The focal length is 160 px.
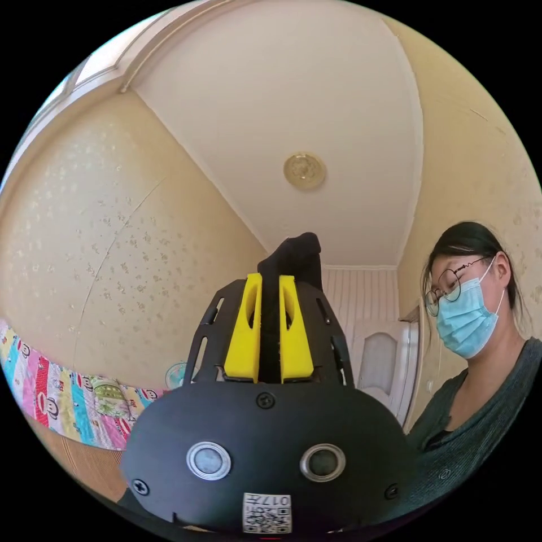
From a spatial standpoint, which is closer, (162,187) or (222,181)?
(162,187)

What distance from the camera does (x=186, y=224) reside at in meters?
1.499

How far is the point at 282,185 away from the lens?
5.430 feet

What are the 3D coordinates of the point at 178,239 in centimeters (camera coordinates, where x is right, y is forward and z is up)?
(-98.5, 143.0, 37.7)

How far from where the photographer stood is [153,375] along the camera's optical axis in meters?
1.067

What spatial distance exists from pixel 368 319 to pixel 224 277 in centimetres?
208.8

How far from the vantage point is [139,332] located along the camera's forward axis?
1.035 meters

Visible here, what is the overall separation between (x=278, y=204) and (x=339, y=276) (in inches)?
60.67

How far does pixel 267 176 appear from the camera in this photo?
159.0 centimetres

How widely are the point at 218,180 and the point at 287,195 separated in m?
0.904

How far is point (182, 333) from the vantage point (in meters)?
1.418

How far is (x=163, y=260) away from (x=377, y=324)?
2.718 metres

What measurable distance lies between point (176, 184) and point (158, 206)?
0.342 metres

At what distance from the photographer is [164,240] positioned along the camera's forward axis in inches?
50.85

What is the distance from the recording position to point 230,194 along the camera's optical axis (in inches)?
75.29

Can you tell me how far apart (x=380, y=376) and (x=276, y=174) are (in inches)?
110.41

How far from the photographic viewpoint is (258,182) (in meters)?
1.683

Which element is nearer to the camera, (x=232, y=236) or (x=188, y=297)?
(x=188, y=297)

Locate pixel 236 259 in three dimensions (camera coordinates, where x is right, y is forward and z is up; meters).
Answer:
(-0.530, 2.169, 0.230)

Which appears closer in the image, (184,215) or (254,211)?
(184,215)

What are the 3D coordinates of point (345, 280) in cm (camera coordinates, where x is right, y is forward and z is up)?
(118.9, 248.4, -6.3)
